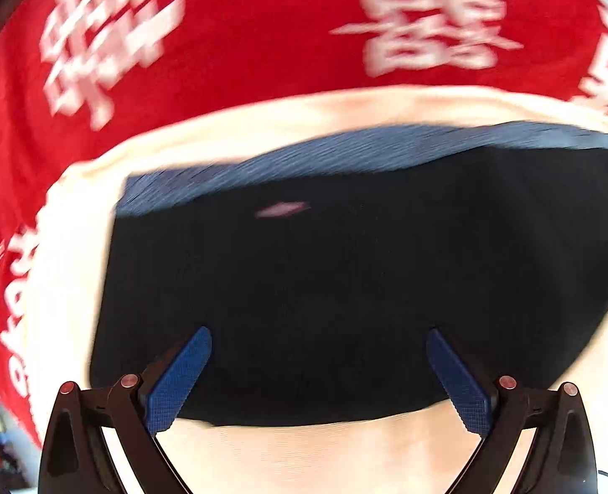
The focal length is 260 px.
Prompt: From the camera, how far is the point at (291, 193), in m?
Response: 0.208 meters

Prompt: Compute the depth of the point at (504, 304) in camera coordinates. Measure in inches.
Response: 5.7 inches

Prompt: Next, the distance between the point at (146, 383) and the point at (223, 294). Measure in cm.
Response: 11.1 centimeters

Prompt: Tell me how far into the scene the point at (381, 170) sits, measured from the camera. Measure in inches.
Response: 8.1 inches

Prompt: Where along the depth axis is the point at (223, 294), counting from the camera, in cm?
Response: 18.6 centimeters

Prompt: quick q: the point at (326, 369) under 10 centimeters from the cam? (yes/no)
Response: No

